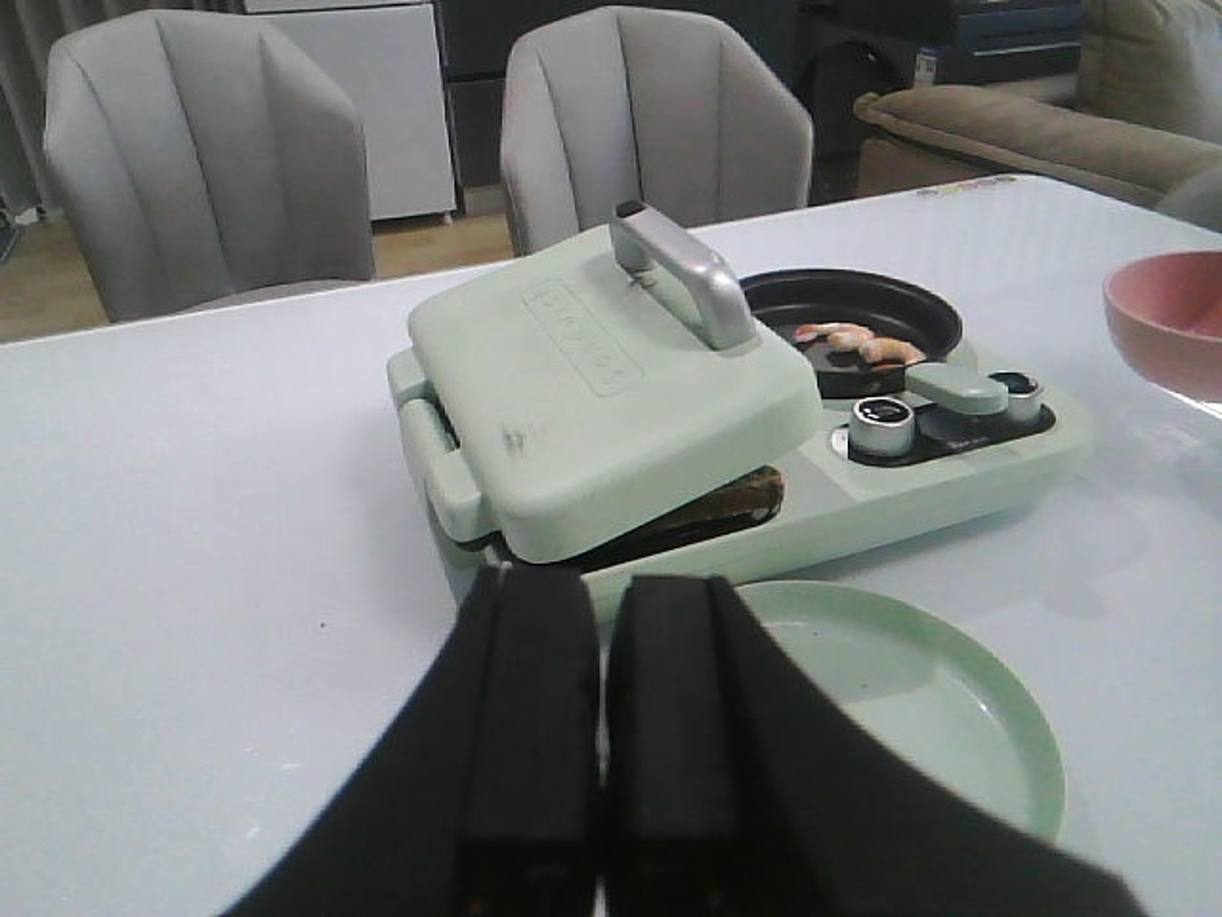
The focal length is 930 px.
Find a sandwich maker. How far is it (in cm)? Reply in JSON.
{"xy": [617, 419], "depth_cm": 43.4}
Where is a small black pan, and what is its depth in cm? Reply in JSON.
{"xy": [787, 300], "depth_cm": 67.4}
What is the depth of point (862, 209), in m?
1.047
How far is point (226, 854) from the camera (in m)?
0.372
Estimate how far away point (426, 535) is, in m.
0.548
